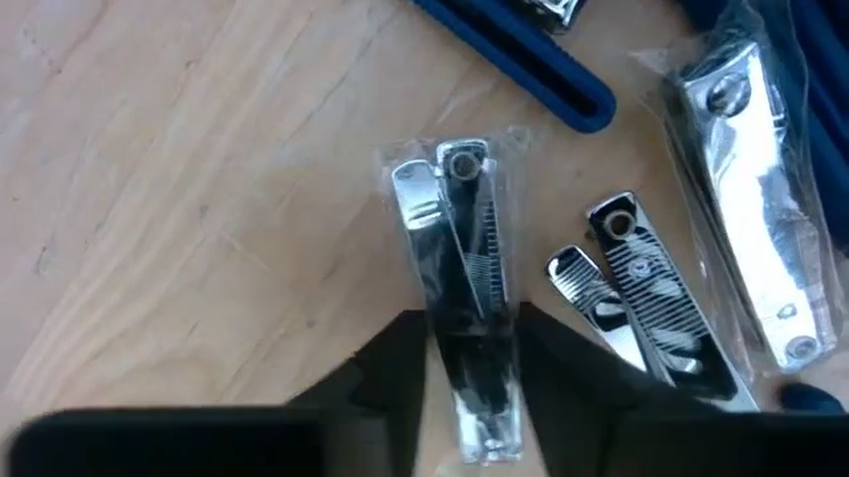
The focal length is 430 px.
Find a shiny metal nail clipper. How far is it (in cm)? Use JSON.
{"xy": [687, 362], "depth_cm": 9.4}
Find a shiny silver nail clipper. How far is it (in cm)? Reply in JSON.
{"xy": [443, 191], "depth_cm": 8.5}
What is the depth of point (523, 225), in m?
0.087
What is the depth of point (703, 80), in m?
0.072
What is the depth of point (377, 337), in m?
0.084
